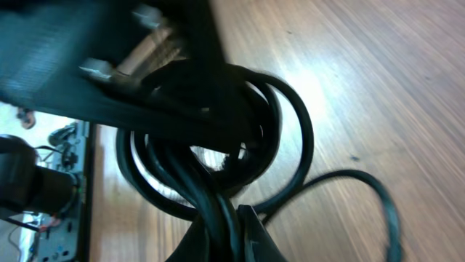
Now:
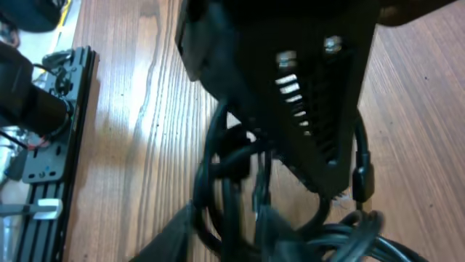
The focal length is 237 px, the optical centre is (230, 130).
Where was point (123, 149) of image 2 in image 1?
[133, 212]
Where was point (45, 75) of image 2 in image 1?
[51, 152]
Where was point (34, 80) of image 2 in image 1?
[41, 160]
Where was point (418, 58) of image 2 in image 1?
[411, 59]
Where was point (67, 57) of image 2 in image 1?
[71, 130]
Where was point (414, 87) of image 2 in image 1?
[417, 89]
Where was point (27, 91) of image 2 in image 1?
[32, 173]
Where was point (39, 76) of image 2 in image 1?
[46, 155]
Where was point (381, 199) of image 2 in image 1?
[418, 218]
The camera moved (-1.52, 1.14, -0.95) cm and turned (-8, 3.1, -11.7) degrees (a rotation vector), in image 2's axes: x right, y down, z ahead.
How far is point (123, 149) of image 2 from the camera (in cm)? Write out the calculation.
In image 1: (133, 212)
Lens distortion: small
Without the rotation = (133, 212) rotated by (8, -3.1, 11.7) degrees = (110, 156)
Disparity in x = 110 - 123 = -13 px
Pixels from centre = 110 - 230 = -120 px
Depth = (focal length * move right - pixels from centre * move ahead) / disparity = (237 * (-1.52) - (-120) * (-0.95)) / (-13) = (-360.24 - 114) / (-13) = -474.24 / (-13) = 36.5 cm
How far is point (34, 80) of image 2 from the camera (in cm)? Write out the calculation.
In image 1: (41, 160)
Lens distortion: small
Without the rotation = (41, 160) rotated by (8, -3.1, 11.7) degrees = (20, 85)
Disparity in x = 20 - 34 = -14 px
Pixels from centre = 20 - 230 = -210 px
Depth = (focal length * move right - pixels from centre * move ahead) / disparity = (237 * (-1.52) - (-210) * (-0.95)) / (-14) = (-360.24 - 199.5) / (-14) = -559.74 / (-14) = 40.0 cm
